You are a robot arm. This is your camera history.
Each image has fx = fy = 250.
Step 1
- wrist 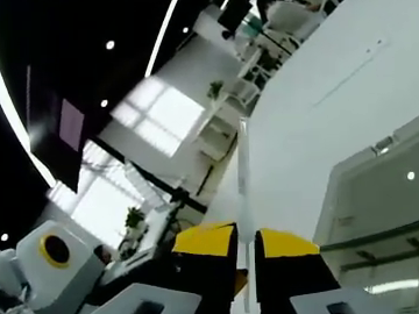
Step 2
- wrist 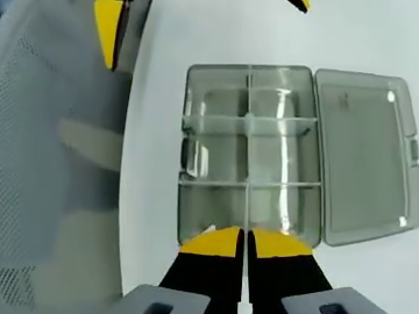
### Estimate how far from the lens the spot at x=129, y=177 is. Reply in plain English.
It's about 0.8 ft away.

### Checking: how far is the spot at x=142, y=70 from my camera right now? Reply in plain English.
I'd estimate 0.9 ft.

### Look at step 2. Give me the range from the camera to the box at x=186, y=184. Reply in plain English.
It's 0.8 ft away.

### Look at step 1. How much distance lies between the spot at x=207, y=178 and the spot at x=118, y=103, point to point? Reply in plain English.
Straight line: 8.5 ft.

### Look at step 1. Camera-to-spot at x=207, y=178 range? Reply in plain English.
Estimated at 16.8 ft.

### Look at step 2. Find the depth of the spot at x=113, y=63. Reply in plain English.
I'd estimate 0.5 ft.

